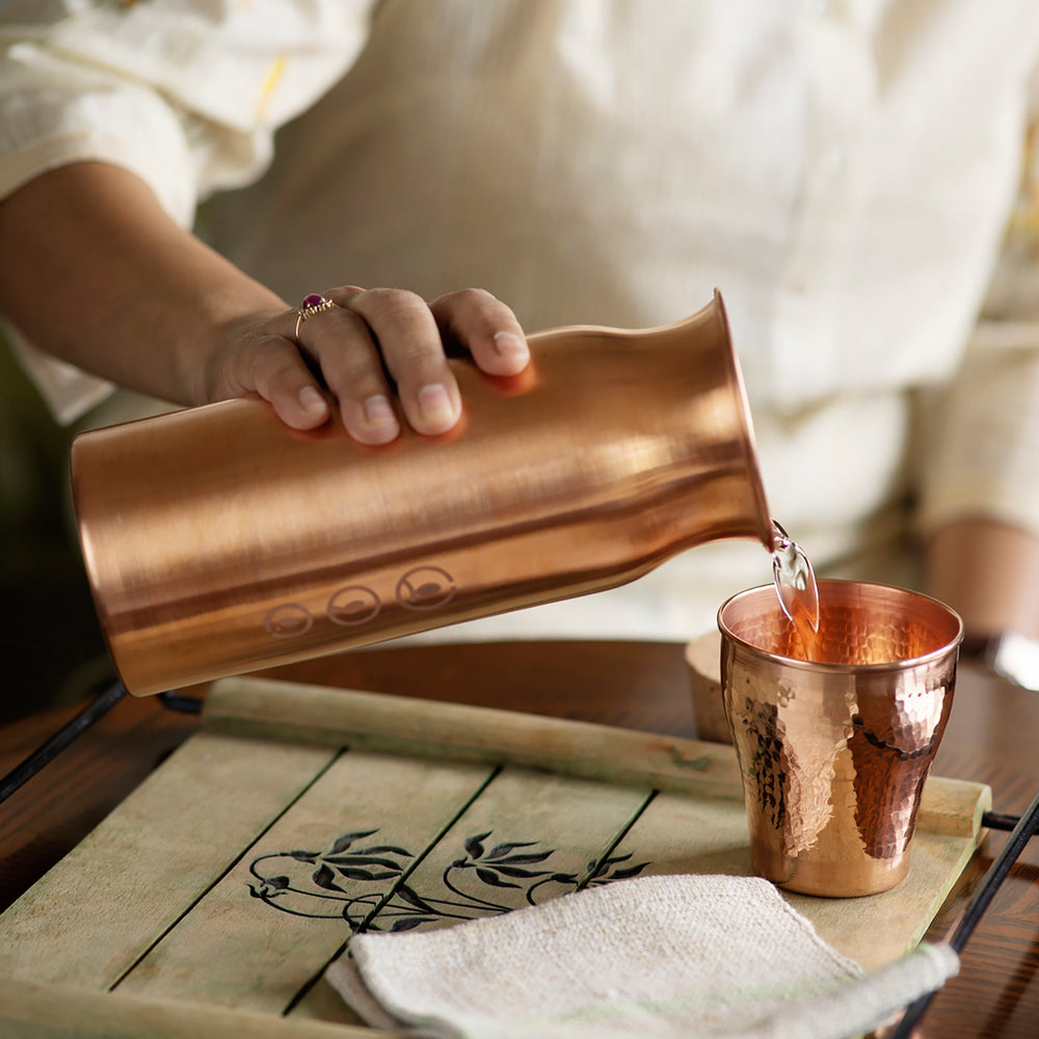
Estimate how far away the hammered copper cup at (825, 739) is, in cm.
96.6
